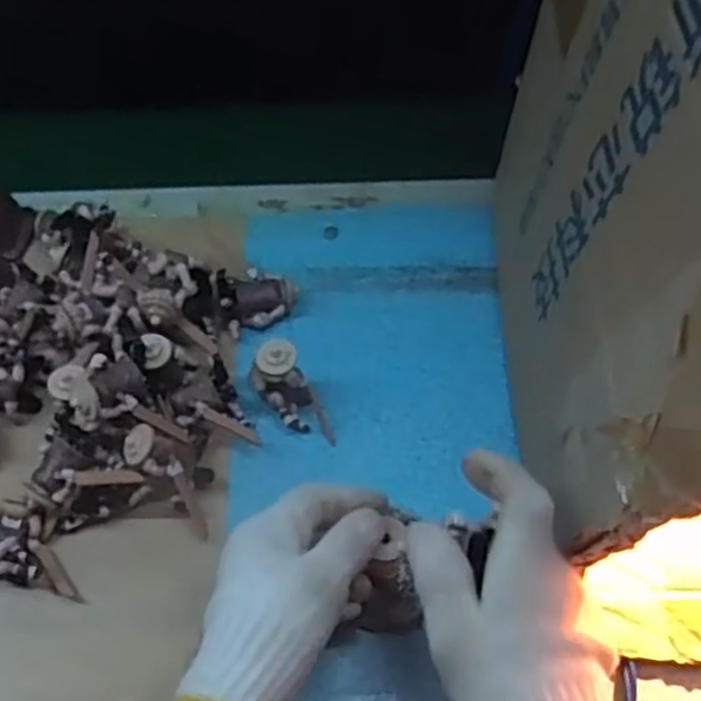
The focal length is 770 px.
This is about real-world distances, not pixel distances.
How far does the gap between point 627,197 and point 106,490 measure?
0.352 meters

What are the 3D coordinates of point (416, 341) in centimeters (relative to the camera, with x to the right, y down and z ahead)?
(4.7, -0.4, 58.7)

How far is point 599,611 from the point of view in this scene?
447mm

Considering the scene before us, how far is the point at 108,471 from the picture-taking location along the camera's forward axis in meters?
0.484

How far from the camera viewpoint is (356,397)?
1.834 ft

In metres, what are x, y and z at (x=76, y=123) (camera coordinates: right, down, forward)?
(-0.257, -0.206, 0.741)

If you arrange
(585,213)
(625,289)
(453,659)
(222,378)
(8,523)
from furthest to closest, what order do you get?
(222,378) → (8,523) → (585,213) → (625,289) → (453,659)

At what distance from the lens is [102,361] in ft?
1.620

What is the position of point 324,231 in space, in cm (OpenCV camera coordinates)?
(-2.3, -9.2, 64.6)

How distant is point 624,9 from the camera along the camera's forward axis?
406 millimetres

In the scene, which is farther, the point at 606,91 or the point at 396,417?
the point at 396,417

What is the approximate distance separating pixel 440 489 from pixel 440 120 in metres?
0.403

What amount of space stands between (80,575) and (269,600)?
0.181 meters

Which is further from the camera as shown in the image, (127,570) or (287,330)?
(287,330)

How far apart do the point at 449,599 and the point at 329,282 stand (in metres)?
0.316

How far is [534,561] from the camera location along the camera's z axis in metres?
0.352

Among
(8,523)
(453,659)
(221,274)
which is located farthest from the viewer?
(221,274)

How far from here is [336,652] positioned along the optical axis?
46.3 centimetres

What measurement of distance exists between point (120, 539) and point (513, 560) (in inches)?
10.87

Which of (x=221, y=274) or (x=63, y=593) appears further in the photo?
(x=221, y=274)

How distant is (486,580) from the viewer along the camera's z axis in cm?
35.6

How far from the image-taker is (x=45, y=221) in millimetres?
611

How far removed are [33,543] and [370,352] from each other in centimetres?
27.3
